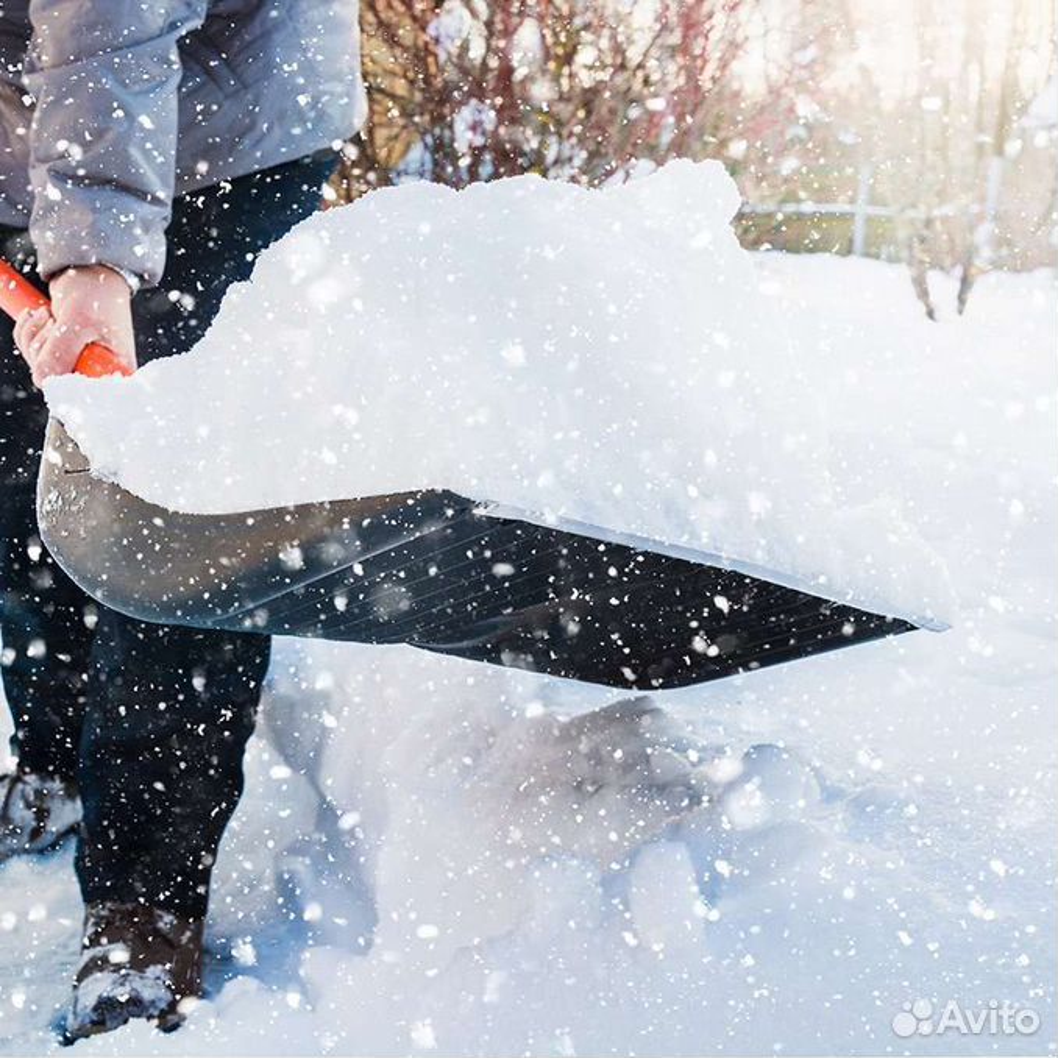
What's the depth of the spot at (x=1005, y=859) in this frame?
About 2.01 m.
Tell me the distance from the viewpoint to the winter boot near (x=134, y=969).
About 1.97 m.
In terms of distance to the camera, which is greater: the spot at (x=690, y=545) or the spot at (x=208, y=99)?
The spot at (x=208, y=99).
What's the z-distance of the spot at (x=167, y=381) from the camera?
About 1.71 m.
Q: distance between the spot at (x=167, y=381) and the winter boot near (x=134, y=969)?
About 0.65 m.
